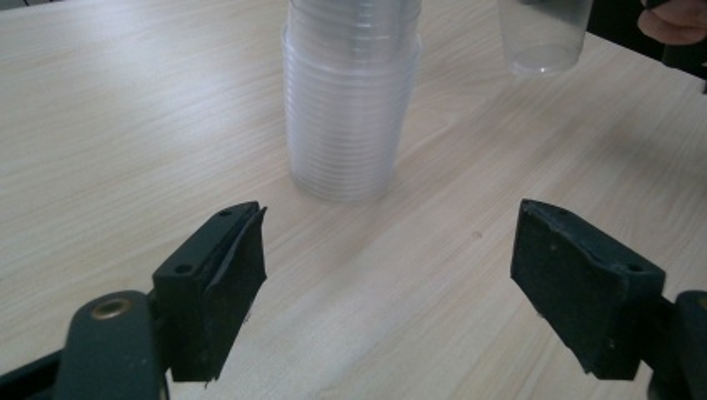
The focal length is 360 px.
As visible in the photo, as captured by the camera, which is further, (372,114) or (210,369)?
(372,114)

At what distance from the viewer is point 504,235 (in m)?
0.229

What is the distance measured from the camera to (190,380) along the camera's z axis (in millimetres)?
71

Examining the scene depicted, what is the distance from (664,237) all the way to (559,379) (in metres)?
0.145

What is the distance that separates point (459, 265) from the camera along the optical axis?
21.1cm

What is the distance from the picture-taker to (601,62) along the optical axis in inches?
16.19

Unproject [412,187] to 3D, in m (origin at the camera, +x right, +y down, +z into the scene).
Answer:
(0.040, -0.009, 0.248)

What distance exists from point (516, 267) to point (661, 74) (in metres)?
0.465

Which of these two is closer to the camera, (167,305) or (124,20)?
(167,305)

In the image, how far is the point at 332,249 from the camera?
209 millimetres

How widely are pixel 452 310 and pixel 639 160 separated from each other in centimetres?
23.1

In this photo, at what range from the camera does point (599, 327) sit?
70 mm

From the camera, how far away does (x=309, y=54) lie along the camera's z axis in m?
0.163

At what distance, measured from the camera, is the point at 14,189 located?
8.35 inches

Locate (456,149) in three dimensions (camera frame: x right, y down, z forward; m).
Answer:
(0.079, -0.040, 0.280)

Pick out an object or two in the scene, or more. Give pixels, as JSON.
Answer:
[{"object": "held cup", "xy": [542, 32]}]

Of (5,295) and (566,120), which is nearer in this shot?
(5,295)

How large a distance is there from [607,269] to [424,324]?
12.9cm
